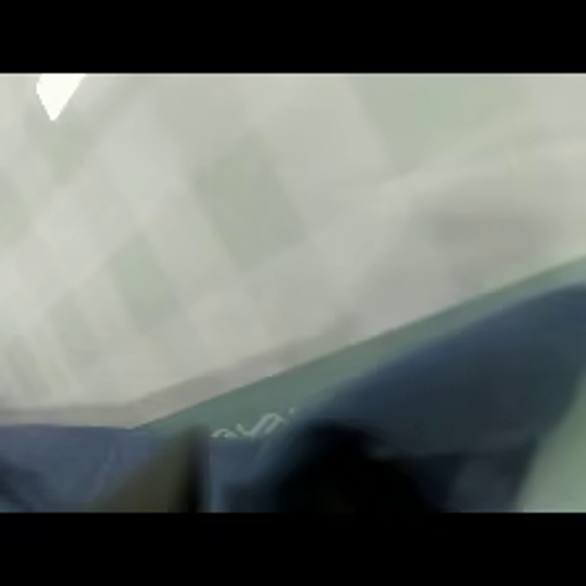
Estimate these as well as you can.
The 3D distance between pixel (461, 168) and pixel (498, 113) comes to 1.7 centimeters.
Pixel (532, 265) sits 16.2 centimeters from the camera.
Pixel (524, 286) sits 16.4 centimeters from the camera.
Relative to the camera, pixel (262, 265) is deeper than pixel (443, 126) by 6.0 centimeters.
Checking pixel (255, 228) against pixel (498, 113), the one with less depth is pixel (498, 113).
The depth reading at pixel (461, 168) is 16.6 centimeters.
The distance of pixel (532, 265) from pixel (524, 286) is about 0.6 centimeters.
